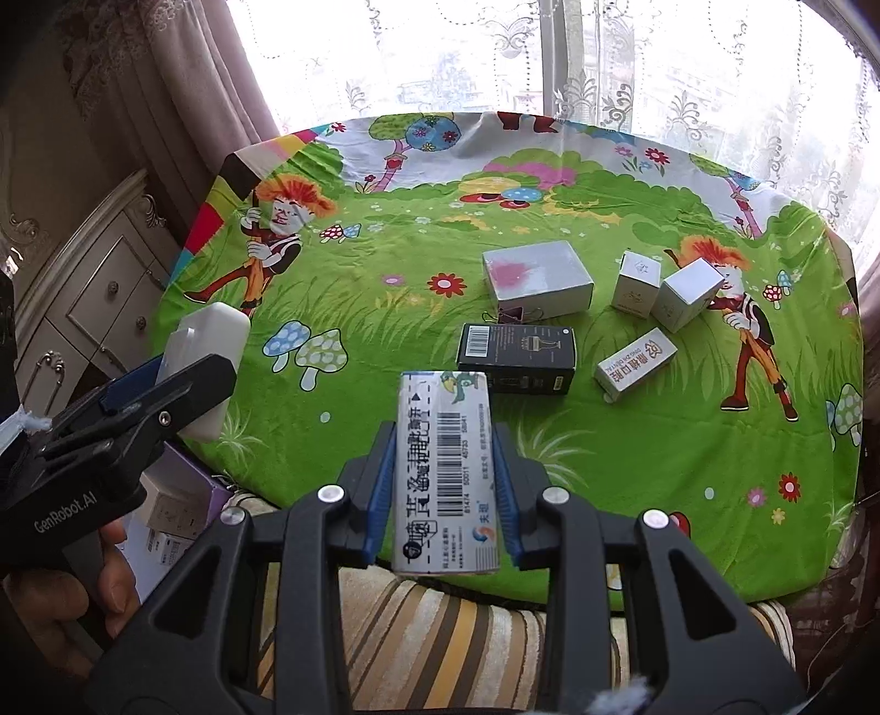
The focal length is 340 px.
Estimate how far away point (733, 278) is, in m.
0.298
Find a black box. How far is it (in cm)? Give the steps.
Location: (517, 358)
Endpoints: (457, 355), (576, 362)
Span in pixels = √((576 − 457)² + (362 − 355)²) = 119 px
Actual span ≈ 8.4 cm
Distance from the camera = focal length × actual span / span in pixels = 340 × 8.4 / 119 = 24.0 cm
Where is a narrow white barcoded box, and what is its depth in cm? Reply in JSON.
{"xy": [447, 473], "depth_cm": 10.1}
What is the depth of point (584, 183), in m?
0.425
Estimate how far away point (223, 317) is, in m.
0.122
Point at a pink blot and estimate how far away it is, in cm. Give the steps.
Location: (509, 274)
Endpoints: (490, 275), (525, 275)
Span in pixels = 525 − 490 = 35 px
Actual span ≈ 3.1 cm
Distance from the camera = focal length × actual span / span in pixels = 340 × 3.1 / 35 = 30.1 cm
